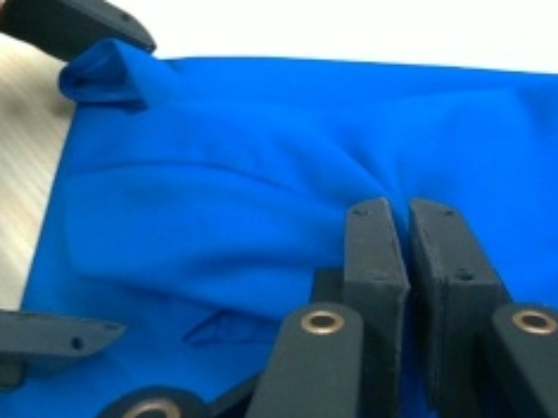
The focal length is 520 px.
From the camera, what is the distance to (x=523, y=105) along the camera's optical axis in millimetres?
159

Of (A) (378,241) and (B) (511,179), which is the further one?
(B) (511,179)

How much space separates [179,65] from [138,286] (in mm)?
97

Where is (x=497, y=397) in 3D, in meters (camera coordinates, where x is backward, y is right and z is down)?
(-0.066, 0.029, 0.026)

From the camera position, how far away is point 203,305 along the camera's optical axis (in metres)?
0.114

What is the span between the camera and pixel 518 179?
14.7cm

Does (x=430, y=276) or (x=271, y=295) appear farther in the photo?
(x=271, y=295)

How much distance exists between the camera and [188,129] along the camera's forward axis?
0.141m

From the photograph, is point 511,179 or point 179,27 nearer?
point 511,179

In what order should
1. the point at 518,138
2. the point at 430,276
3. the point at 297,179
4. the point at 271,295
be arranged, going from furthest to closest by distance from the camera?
the point at 518,138 > the point at 297,179 > the point at 271,295 > the point at 430,276

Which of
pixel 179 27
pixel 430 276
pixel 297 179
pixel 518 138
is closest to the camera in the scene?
pixel 430 276

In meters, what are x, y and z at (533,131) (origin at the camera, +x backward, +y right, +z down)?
(-0.155, 0.081, -0.025)

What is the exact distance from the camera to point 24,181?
0.170 meters

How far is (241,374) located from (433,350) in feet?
0.150

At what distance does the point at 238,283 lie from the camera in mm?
111

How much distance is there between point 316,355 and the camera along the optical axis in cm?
6.3

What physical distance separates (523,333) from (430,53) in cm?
14.2

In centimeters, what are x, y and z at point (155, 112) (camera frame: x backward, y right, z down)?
(-14.9, -3.3, -2.7)

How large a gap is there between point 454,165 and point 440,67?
0.045 meters

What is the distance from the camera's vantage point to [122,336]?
11.6 centimetres

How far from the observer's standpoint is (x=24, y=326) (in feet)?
0.380

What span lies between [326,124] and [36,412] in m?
0.106

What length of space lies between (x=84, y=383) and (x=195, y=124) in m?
0.068
